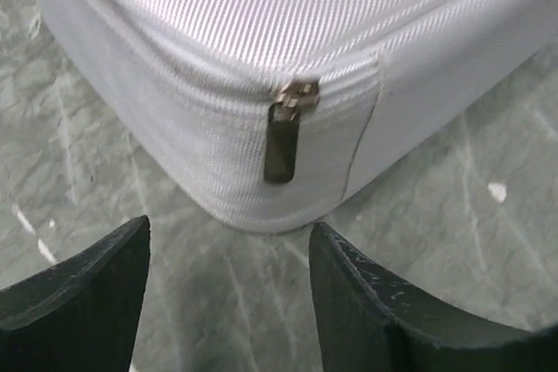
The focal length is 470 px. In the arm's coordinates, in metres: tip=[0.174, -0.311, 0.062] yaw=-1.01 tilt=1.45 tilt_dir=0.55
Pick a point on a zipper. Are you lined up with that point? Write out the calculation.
Zipper: pixel (298, 98)
Spot straight below the gripper: (226, 284)
Error right in the picture ~ 0.017 m
Error up in the picture ~ 0.020 m
Picture right, in the arm's axes = (cos(yaw), sin(yaw)) = (cos(-1.01), sin(-1.01)) = (0.532, -0.847)
Picture up, in the arm's axes = (-sin(yaw), cos(yaw)) = (0.847, 0.532)
Move = error right * picture right + error up * picture up = 0.017 * (0.532, -0.847) + 0.020 * (0.847, 0.532) = (0.026, -0.004) m
New position = tip + move = (0.174, -0.311) + (0.026, -0.004) = (0.200, -0.315) m
Distance to move = sqrt(0.026**2 + (-0.004)**2) = 0.026 m
Lined up (within 0.02 m)? 0.026 >= 0.02, so no
